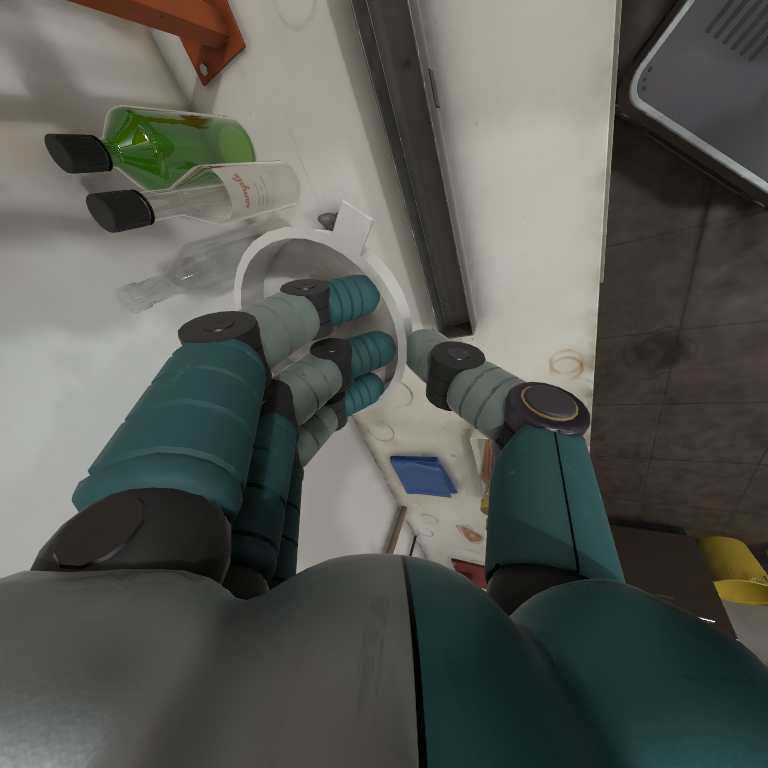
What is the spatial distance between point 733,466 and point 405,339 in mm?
2199

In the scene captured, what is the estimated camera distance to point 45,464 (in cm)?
31.0

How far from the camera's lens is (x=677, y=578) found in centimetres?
154.3

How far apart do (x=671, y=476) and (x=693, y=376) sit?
2.284 ft

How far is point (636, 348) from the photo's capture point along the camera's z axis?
1264mm

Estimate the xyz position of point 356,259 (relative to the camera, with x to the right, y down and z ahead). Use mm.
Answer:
(-16, -73, 165)

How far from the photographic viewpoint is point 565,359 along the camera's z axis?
499mm

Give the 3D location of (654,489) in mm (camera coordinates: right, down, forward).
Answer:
(1609, 628, 1686)

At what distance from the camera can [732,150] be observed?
680mm

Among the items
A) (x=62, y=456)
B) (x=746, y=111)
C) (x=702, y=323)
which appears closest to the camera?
(x=62, y=456)

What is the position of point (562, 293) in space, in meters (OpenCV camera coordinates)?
(0.277, -0.140, 0.439)

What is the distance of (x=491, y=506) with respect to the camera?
10.4cm

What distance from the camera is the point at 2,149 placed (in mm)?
296

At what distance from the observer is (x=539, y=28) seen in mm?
298

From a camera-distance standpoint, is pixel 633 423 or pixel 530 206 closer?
pixel 530 206

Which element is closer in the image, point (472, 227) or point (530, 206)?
point (530, 206)

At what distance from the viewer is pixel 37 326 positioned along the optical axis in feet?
1.018

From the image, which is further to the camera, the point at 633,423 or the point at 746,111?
the point at 633,423

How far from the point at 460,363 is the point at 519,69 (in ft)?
1.300

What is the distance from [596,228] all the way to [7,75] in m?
0.700

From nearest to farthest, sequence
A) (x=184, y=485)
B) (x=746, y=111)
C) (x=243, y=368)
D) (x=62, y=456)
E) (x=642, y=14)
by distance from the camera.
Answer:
(x=184, y=485), (x=243, y=368), (x=62, y=456), (x=746, y=111), (x=642, y=14)

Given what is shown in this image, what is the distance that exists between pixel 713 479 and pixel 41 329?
251.8 centimetres

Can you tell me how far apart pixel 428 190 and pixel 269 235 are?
0.335 m
